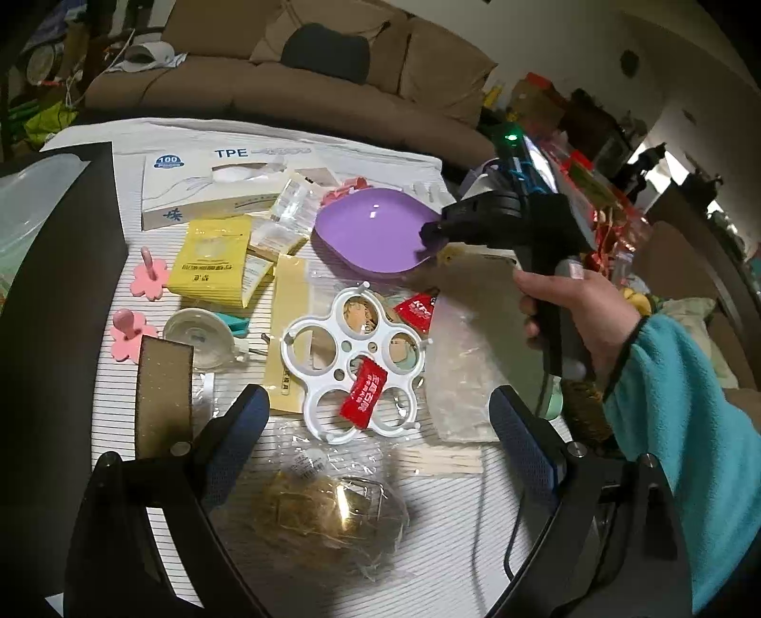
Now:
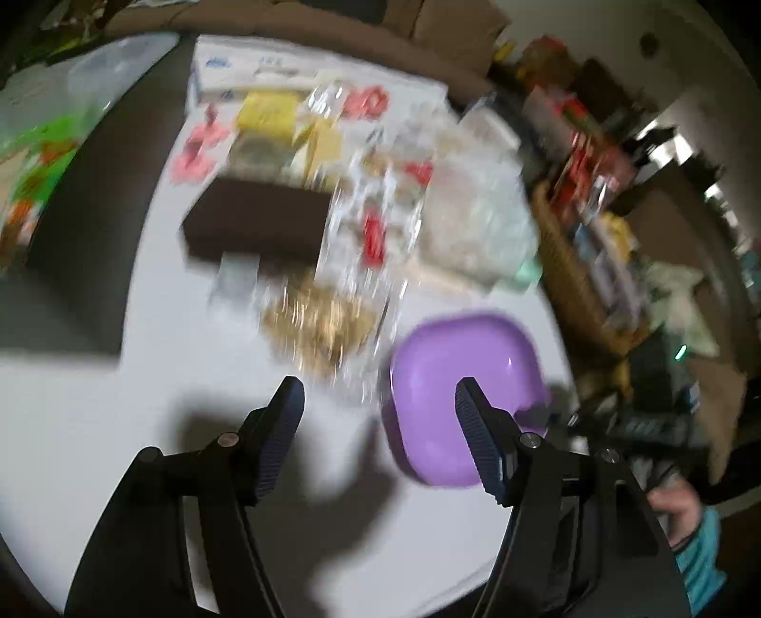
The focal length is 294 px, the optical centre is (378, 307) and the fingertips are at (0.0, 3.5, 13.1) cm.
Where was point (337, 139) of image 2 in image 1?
[305, 284]
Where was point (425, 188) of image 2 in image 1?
[427, 333]
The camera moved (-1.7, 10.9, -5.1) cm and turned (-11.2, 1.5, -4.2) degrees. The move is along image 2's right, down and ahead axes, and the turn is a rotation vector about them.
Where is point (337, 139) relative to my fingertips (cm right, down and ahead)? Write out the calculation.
In image 1: (305, 284)
Lens distortion: too large to triangulate
Depth by eye ~ 24.5 cm
Right of the camera ~ -3.8 cm
Down from the camera ~ -16.0 cm
Offset = (right, down, depth) - fingertips = (-3.8, -16.0, 24.5) - (0.0, 3.5, 13.1) = (-3.8, -19.5, 11.4) cm
Between the fingers? no
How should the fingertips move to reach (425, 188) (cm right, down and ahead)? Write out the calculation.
In image 1: (427, 333)
Lens distortion: too large to triangulate
Depth by eye ~ 29.9 cm
Right of the camera ~ 5.2 cm
Down from the camera ~ -13.0 cm
Offset = (right, down, depth) - fingertips = (5.2, -13.0, 29.9) - (0.0, 3.5, 13.1) = (5.2, -16.5, 16.8) cm
Between the fingers? no
